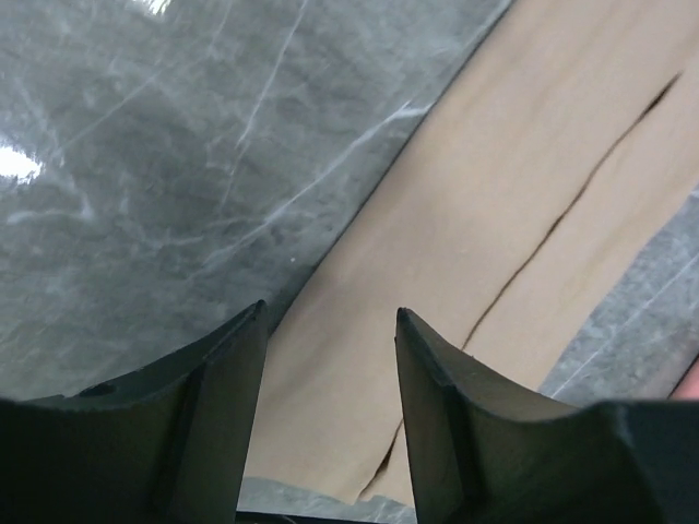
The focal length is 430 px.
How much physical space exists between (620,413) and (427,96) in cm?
18.1

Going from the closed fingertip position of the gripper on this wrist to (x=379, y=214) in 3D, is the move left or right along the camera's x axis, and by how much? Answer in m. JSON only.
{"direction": "right", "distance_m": 0.021}

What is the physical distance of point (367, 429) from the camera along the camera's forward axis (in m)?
0.26

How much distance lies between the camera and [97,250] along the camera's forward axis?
0.15m

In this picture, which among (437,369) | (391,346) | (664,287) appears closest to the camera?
(437,369)

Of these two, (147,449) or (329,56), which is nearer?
(147,449)

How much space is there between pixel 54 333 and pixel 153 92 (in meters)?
0.09

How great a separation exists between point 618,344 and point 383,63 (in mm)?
342

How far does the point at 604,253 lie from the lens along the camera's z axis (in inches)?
12.21

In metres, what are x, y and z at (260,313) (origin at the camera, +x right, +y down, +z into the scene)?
(-0.028, 0.016, 0.139)

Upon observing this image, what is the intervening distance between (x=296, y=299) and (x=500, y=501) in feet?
0.50

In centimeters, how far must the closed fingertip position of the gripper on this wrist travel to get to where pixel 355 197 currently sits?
6.6

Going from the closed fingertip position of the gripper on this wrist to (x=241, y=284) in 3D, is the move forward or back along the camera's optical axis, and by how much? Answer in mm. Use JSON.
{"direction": "forward", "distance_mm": 34}

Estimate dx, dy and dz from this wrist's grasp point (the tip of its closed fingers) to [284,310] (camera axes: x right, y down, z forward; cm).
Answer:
(-2.4, 0.4, 5.0)

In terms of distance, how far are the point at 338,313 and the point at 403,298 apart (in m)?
0.04

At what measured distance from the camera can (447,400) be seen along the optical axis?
0.07 meters

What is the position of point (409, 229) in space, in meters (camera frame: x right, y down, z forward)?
(0.031, -0.018, 0.215)

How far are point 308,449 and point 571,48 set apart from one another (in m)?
0.26

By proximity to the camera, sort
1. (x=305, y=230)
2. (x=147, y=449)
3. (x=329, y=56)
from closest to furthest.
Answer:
(x=147, y=449)
(x=329, y=56)
(x=305, y=230)

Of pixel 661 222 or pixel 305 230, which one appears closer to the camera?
pixel 305 230

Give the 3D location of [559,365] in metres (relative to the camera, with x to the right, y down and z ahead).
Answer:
(0.171, 0.081, 0.342)

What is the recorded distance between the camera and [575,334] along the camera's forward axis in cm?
33.5

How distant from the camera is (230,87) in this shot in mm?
152

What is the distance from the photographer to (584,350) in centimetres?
35.3

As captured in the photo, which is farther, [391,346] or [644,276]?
[644,276]

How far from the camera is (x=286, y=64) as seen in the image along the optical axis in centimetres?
15.8

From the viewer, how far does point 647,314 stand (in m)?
0.38
